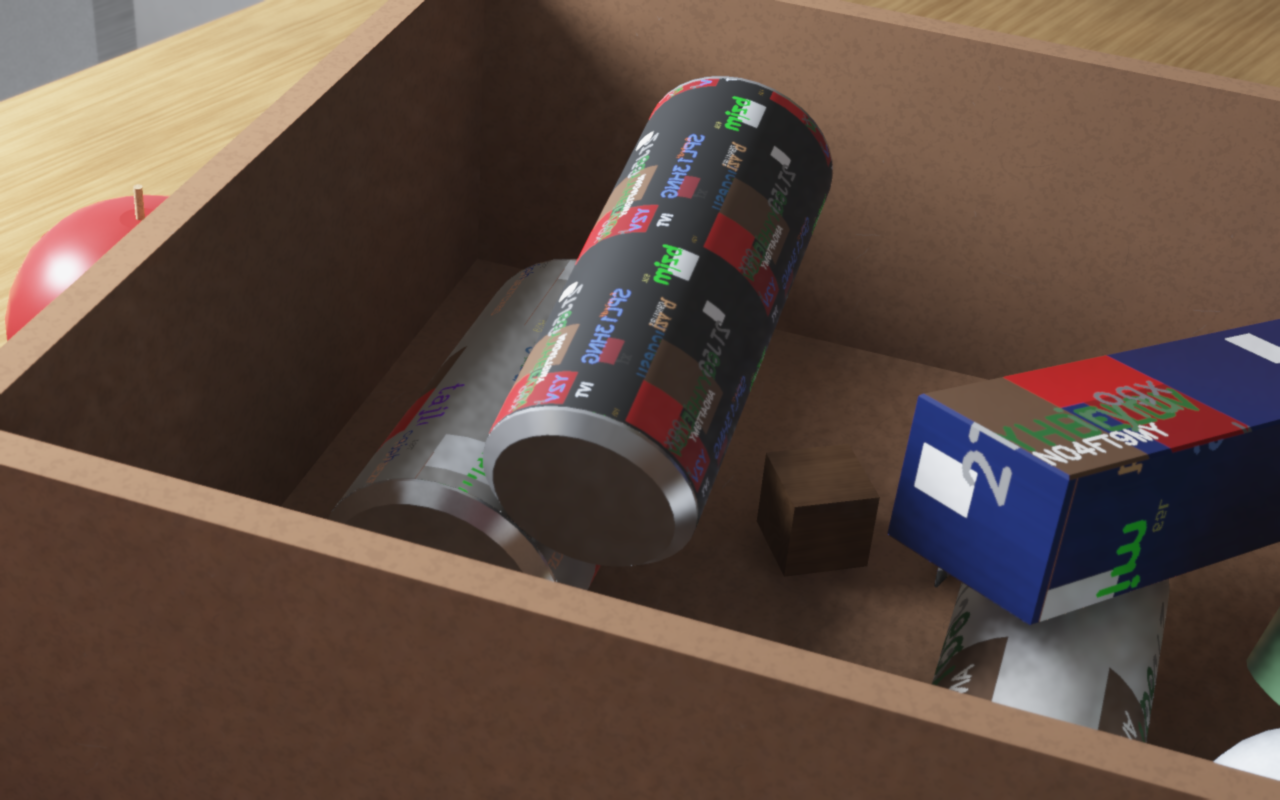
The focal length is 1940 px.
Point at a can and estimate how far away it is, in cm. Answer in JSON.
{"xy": [662, 326], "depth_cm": 45.4}
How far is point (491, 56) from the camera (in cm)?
63.7
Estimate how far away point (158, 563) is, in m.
0.385
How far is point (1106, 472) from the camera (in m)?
0.432
